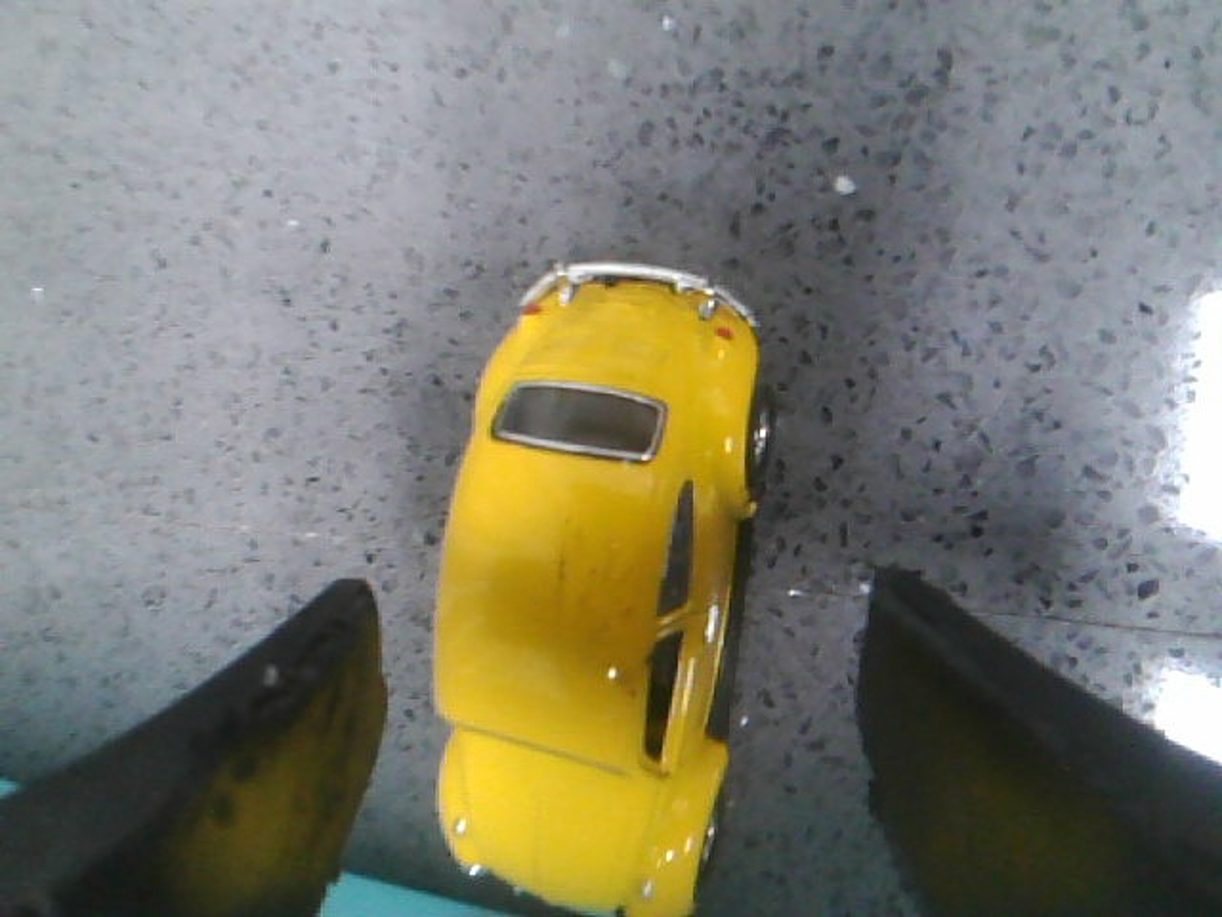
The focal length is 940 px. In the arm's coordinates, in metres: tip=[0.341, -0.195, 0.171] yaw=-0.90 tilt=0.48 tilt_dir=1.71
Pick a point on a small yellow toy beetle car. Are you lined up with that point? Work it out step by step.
Small yellow toy beetle car: pixel (608, 486)
Going straight down, the gripper lands at: (656, 644)
Offset right in the image ≈ -0.008 m
Offset up in the image ≈ 0.022 m
Image right, in the arm's axes = (cos(yaw), sin(yaw)) = (cos(-0.90), sin(-0.90)) = (0.622, -0.783)
Image up, in the arm's axes = (-sin(yaw), cos(yaw)) = (0.783, 0.622)
Move = offset right * image right + offset up * image up = -0.008 * (0.622, -0.783) + 0.022 * (0.783, 0.622) = (0.012, 0.020) m
New position = tip + move = (0.341, -0.195) + (0.012, 0.020) = (0.353, -0.175) m
Distance to move = sqrt(0.012^2 + 0.020^2) = 0.023 m
Lined up (within 0.02 m)? 0.023 >= 0.02, so no
